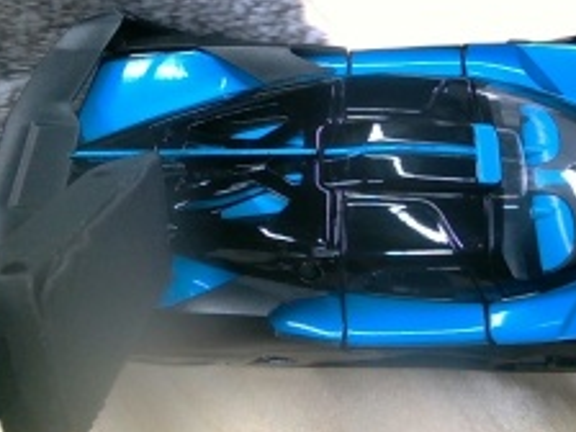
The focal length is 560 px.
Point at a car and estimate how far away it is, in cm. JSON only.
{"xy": [402, 196], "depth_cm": 9.5}
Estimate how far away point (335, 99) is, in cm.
10.5
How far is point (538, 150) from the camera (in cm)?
10.7
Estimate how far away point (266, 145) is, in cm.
10.2
